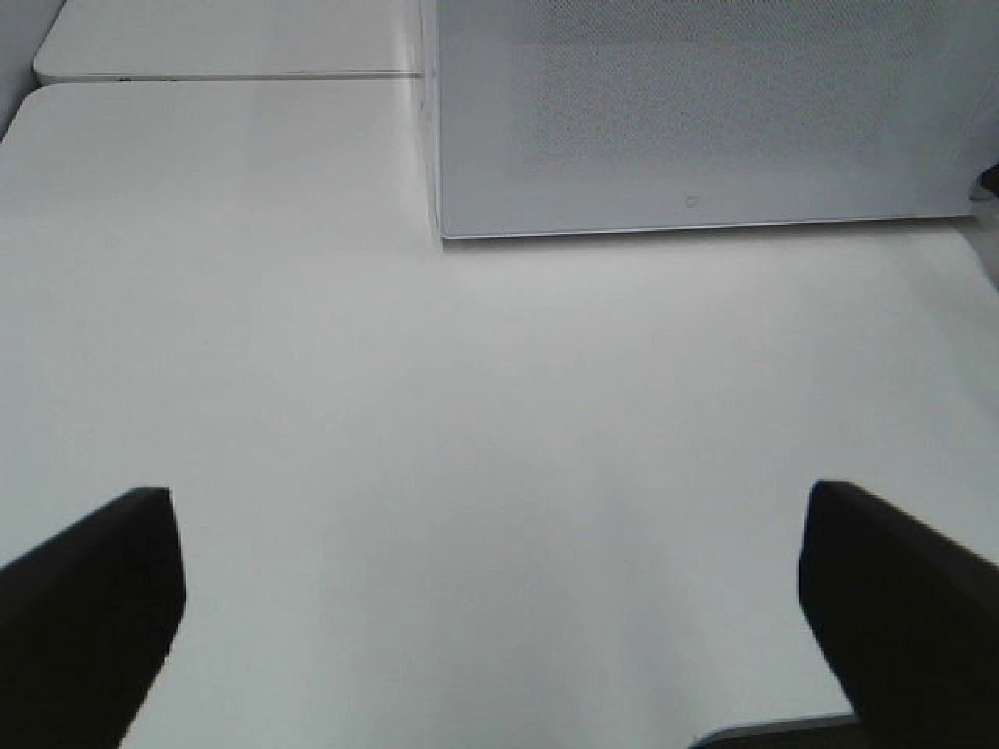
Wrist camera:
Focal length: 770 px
Q: Determine how far the end effector tips are from the microwave at (x=581, y=116). Use centimetres. A rough figure will do.
A: around 36 cm
